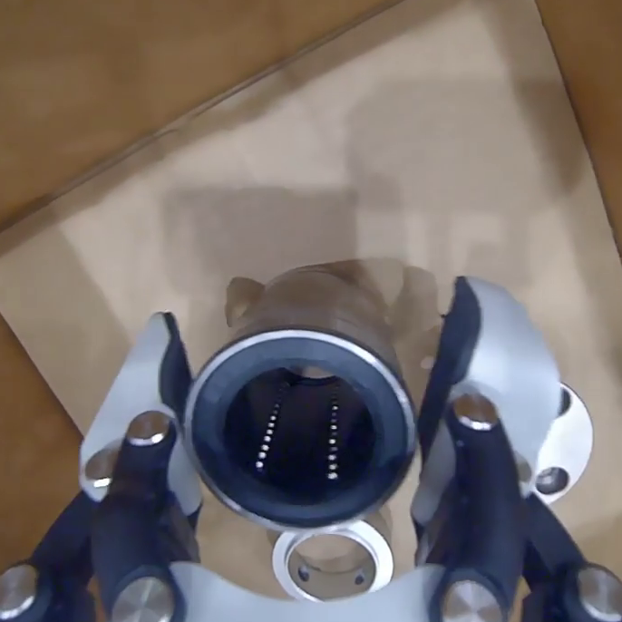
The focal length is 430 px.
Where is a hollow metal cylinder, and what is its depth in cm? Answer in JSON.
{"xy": [280, 422], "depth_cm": 12.0}
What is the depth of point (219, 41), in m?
0.104
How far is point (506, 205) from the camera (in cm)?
14.4
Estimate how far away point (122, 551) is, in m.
0.067
